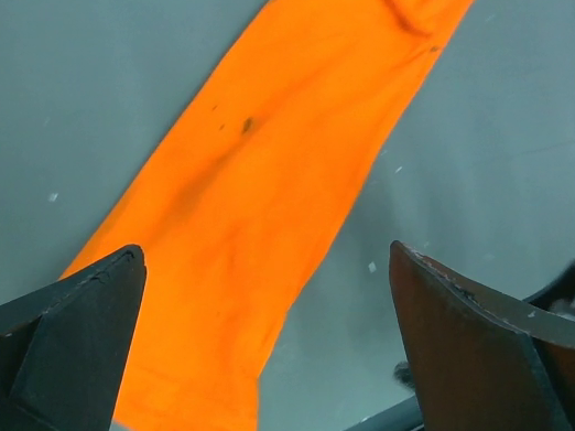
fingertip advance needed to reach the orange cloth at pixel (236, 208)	11.2 cm.
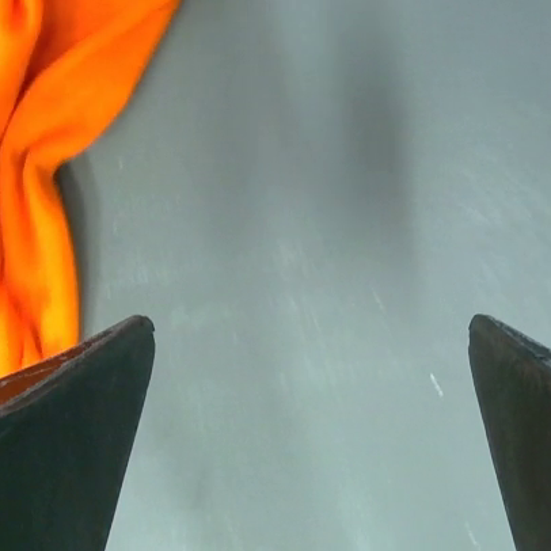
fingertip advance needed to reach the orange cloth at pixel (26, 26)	10.1 cm.
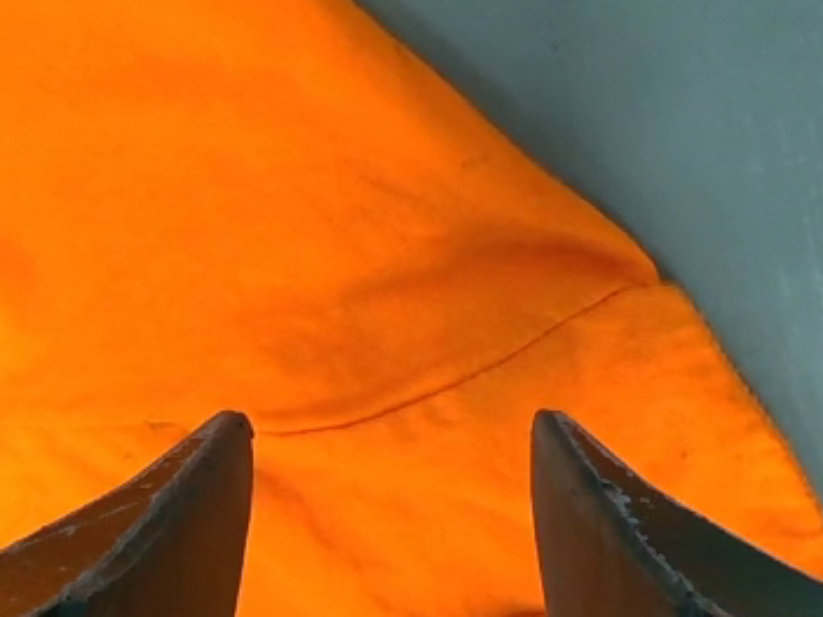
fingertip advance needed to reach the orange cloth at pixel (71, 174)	6.4 cm.
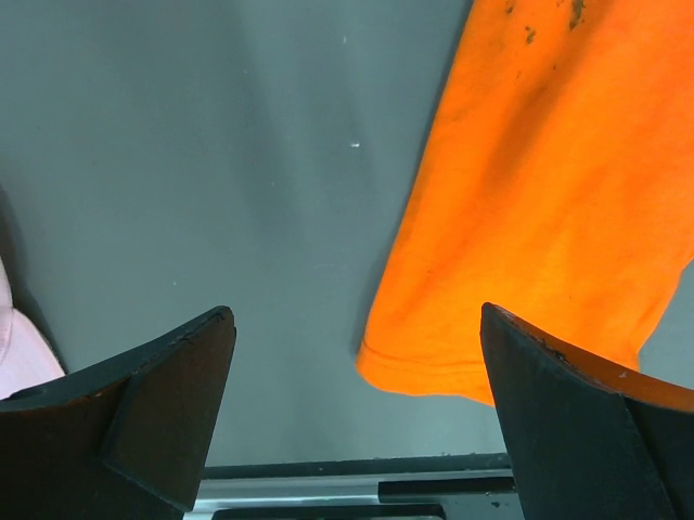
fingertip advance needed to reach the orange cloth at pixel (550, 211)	7.4 cm.
